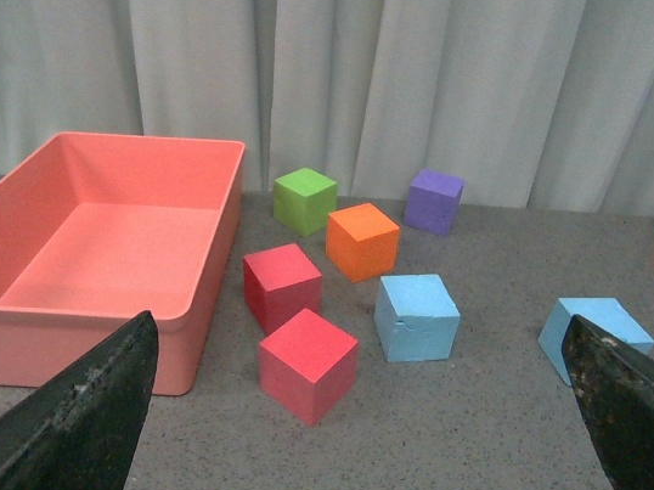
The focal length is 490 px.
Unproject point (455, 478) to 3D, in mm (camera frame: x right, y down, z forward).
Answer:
(97, 177, 370)

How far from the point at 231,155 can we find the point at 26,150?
0.341 metres

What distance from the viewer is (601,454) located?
0.090 metres

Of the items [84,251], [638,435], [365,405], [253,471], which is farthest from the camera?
[84,251]

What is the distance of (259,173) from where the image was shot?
714mm

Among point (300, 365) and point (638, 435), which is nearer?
point (638, 435)

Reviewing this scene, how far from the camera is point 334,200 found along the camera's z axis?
0.647 m

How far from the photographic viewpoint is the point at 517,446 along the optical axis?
39.7cm

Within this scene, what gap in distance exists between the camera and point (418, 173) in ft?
2.184

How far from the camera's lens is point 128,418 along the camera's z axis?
0.277 feet

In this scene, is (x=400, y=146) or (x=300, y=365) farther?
(x=400, y=146)

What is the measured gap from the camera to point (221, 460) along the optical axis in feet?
1.200

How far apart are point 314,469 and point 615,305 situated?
0.318 m

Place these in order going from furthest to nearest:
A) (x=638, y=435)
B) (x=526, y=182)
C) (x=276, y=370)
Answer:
(x=526, y=182) → (x=276, y=370) → (x=638, y=435)

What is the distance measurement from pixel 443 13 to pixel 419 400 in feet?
1.453

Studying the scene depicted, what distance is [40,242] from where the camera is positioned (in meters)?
0.562

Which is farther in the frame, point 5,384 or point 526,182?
point 526,182

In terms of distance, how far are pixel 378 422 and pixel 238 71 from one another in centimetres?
46.0

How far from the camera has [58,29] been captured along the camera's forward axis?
0.587 meters

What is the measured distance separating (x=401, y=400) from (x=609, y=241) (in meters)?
0.445

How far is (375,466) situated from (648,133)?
61.8 cm

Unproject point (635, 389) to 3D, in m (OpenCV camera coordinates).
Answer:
(0.051, 0.024, 0.081)

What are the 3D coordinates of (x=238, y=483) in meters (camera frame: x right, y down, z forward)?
(-0.065, 0.174, 0.352)
